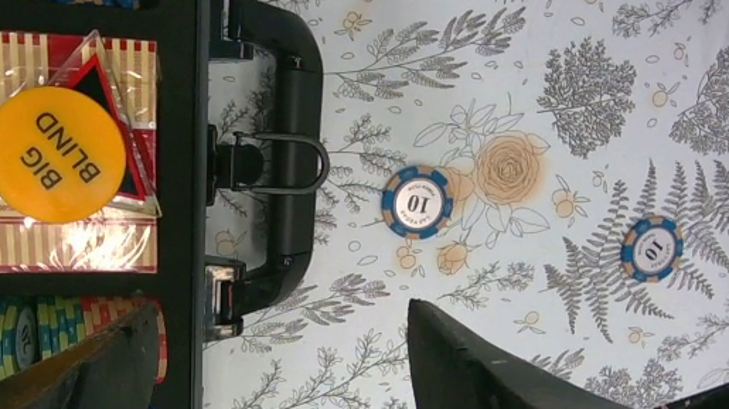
the orange BIG BLIND disc how wide
(Unit: millimetres) A rough figure will do. -> roughly 48 millimeters
Give me the range from the camera to the orange BIG BLIND disc. (Unit: millimetres) A rough figure will do. -> roughly 196 millimeters
